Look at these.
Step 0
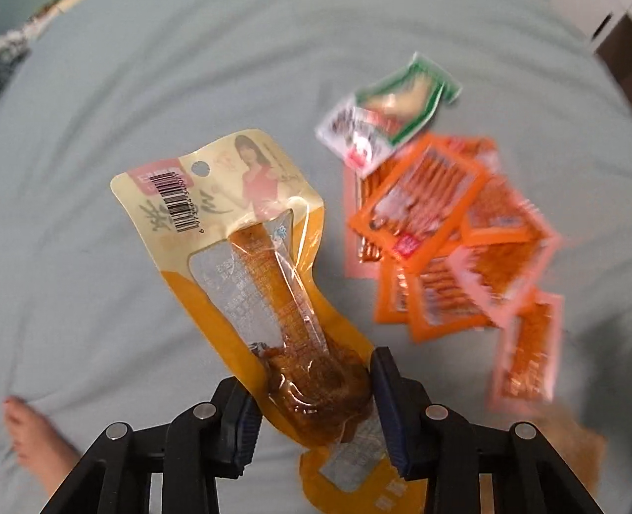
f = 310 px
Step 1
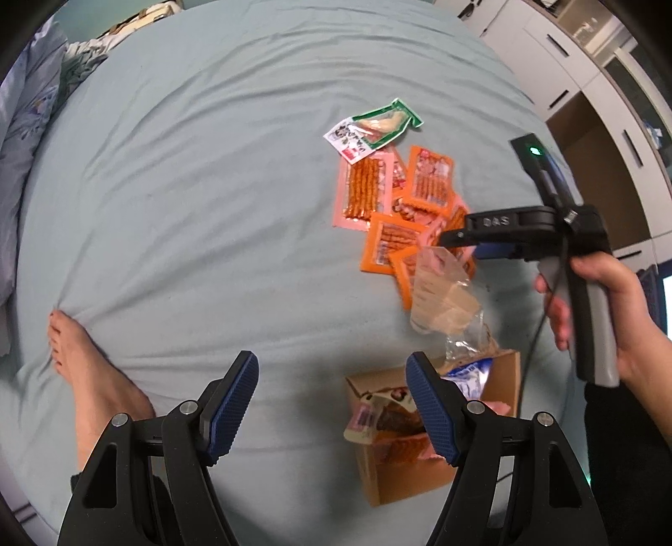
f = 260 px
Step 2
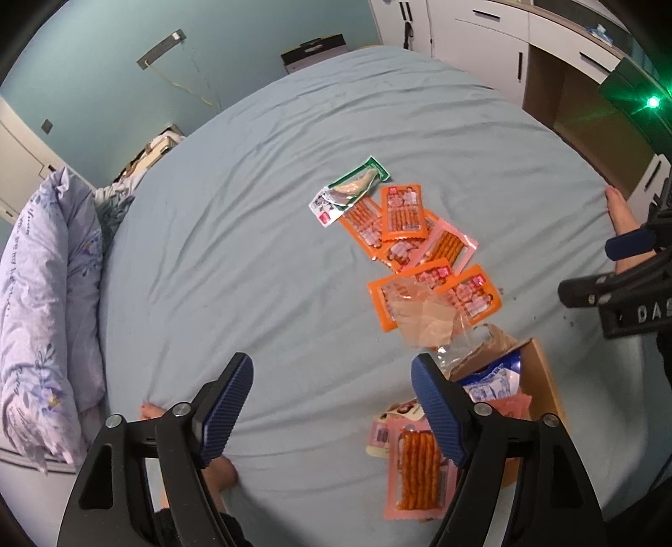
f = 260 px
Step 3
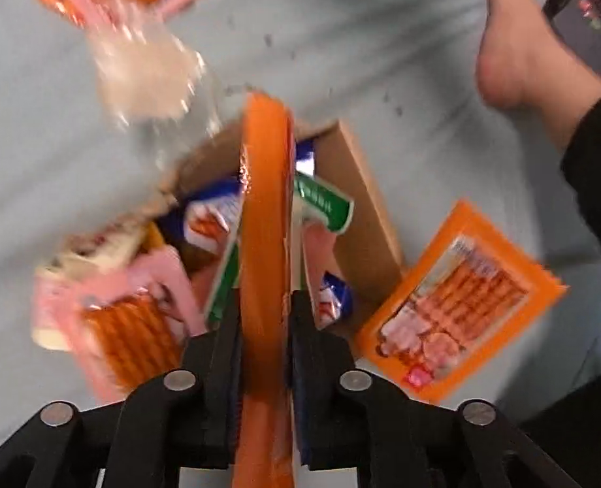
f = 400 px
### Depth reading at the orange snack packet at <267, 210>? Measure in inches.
4.0 inches.

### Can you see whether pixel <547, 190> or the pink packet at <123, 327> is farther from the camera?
Pixel <547, 190>.

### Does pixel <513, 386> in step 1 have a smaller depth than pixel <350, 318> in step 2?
Yes.

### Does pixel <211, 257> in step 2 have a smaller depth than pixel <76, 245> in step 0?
No.

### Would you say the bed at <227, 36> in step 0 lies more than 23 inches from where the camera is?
No.

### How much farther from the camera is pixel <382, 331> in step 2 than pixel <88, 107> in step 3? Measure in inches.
3.6 inches.

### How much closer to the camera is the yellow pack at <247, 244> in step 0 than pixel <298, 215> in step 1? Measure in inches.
6.1 inches.

